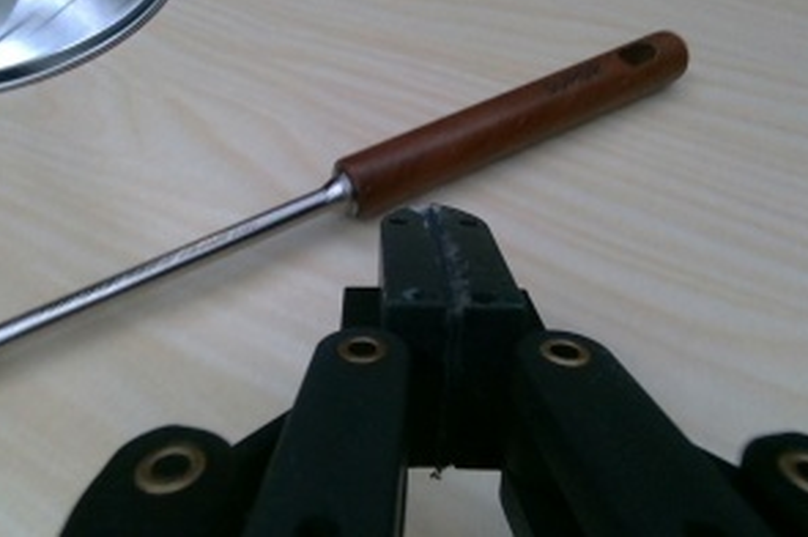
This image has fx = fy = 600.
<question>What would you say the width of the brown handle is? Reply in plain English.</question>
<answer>roughly 0.017 meters</answer>
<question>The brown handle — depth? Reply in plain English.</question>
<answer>The brown handle sits about 0.168 meters away.</answer>
